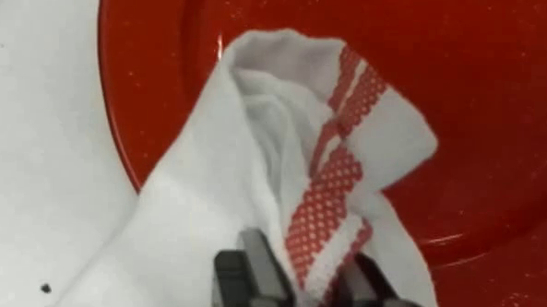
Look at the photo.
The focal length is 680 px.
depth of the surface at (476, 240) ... 30.6 cm
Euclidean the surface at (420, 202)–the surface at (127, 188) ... 12.7 cm
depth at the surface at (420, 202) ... 30.7 cm
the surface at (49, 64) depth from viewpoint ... 28.7 cm
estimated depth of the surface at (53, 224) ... 28.1 cm
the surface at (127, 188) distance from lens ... 28.8 cm
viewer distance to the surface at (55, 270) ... 28.0 cm
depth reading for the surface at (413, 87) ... 31.1 cm
